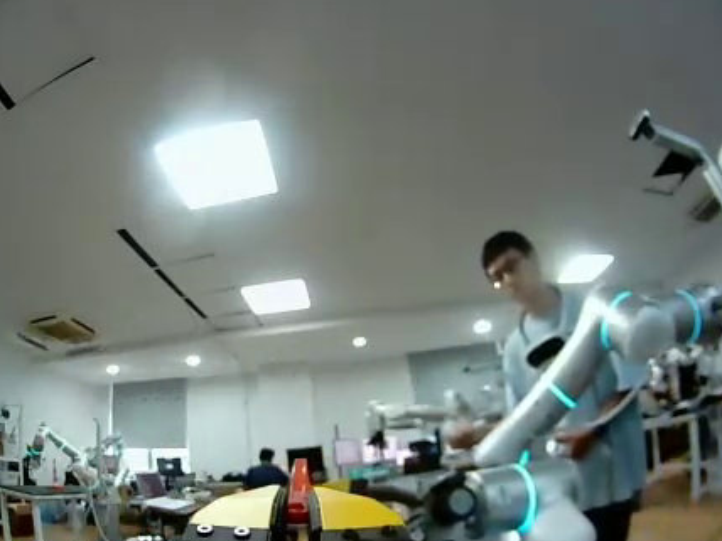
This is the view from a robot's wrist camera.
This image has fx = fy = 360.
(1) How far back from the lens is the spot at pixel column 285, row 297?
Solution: Around 3.5m.
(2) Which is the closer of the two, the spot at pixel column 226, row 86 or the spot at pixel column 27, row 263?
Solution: The spot at pixel column 226, row 86.
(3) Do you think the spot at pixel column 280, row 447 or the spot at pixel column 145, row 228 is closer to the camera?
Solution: The spot at pixel column 145, row 228.
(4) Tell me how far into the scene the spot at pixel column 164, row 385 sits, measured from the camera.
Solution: Around 4.4m.
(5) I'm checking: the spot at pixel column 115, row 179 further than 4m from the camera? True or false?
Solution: False.
